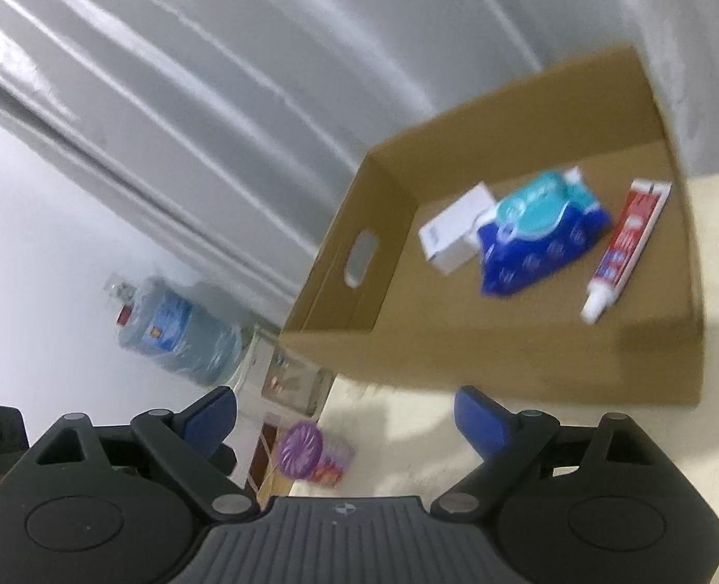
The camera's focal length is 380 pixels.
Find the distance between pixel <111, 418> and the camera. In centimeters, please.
Estimated at 99 cm.
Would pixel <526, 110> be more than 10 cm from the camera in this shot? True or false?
True
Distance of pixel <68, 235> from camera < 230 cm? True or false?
True
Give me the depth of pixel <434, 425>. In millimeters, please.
Around 341 mm.
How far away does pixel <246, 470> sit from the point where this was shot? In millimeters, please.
I'd estimate 1309 mm.
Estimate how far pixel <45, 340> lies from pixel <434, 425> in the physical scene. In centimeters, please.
It comes to 115 cm.
